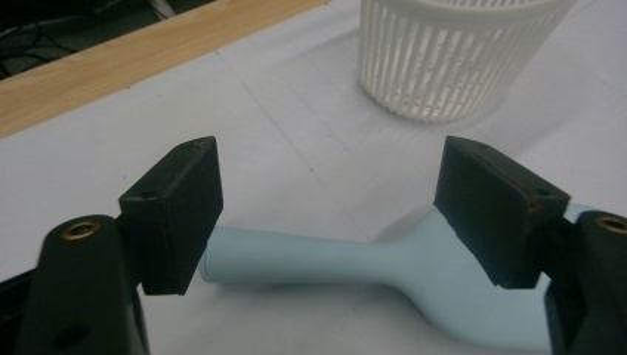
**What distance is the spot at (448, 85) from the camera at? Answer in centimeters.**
20.5 cm.

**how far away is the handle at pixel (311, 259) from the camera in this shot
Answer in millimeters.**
163 mm.

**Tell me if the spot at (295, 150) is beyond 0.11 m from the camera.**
Yes.

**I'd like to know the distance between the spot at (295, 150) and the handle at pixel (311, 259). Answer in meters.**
0.091 m.

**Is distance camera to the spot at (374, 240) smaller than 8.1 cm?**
No.

